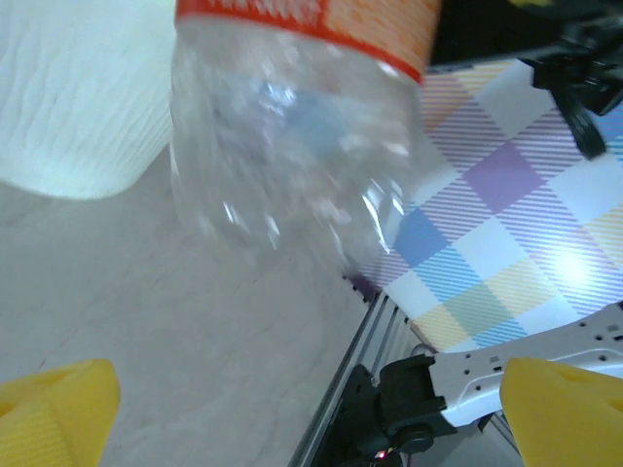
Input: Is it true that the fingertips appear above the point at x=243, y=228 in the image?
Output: no
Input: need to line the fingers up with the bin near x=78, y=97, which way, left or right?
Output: left
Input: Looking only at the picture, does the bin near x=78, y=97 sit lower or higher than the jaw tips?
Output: higher
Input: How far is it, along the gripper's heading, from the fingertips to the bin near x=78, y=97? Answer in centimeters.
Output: 25.1 centimeters
